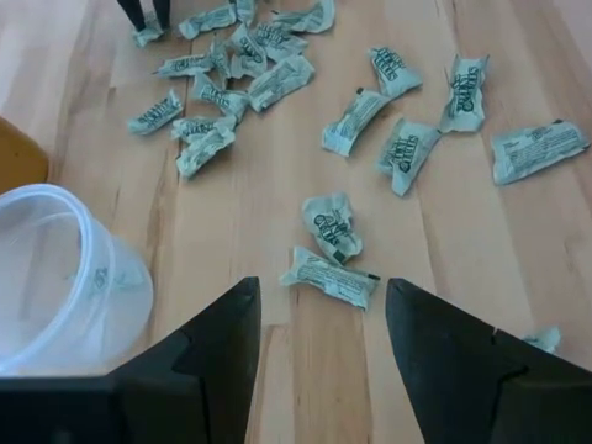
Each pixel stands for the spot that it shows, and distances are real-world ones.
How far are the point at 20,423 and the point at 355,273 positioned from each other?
21.2cm

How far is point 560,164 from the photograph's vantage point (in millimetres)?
242

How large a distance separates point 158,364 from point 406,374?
0.191 ft

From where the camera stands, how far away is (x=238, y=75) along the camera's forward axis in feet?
1.09

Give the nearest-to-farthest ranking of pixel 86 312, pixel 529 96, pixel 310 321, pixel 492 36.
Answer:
pixel 86 312
pixel 310 321
pixel 529 96
pixel 492 36

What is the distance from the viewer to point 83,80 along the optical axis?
1.301 ft

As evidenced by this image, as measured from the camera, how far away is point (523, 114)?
0.857 ft

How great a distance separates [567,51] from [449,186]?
0.422 feet

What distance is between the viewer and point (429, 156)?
0.27m

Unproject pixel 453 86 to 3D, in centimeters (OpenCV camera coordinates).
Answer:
(10.7, -9.2, 27.4)

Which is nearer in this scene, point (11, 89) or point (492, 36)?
point (492, 36)

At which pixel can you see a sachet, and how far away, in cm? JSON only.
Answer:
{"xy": [331, 278], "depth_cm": 23.9}

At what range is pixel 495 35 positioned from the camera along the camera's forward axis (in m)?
0.29

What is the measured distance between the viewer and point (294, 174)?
0.29m

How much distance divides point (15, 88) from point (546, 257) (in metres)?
0.51

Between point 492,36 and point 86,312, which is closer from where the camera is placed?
point 86,312

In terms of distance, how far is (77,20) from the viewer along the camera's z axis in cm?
44.3

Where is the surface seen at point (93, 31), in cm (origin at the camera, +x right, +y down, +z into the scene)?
(-22.0, -20.6, 42.7)
